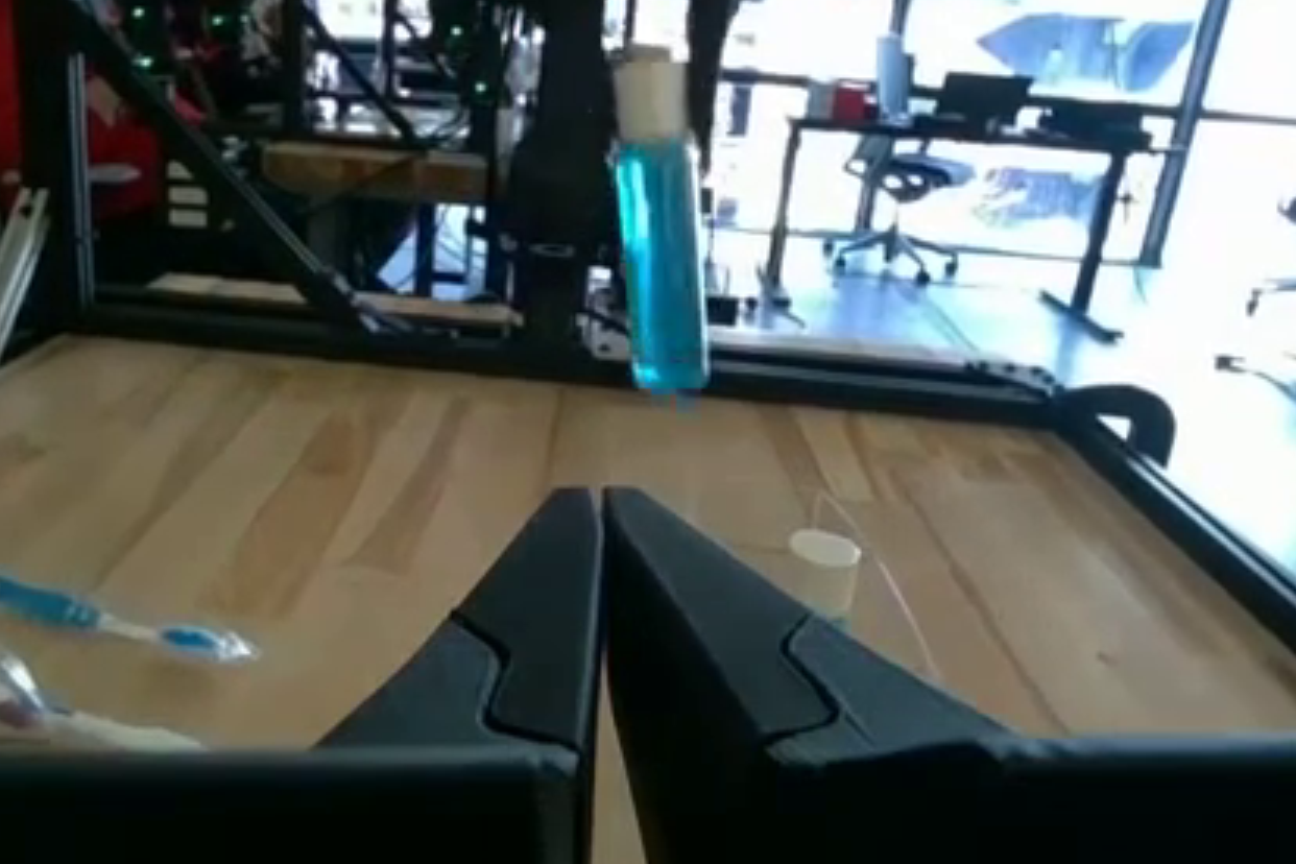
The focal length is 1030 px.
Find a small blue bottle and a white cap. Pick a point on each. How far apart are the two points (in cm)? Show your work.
Small blue bottle: pixel (655, 154), depth ≈ 27.9 cm
White cap: pixel (646, 73), depth ≈ 27.6 cm
Difference across the image ≈ 2.2 cm
Depth difference = 27.9 - 27.6 = 0.3 cm
Total distance = √(difference across the image² + depth difference²) = √(2.2² + 0.3²) = 2.2 cm
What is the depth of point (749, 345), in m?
0.80
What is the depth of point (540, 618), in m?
0.07
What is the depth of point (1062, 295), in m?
4.00
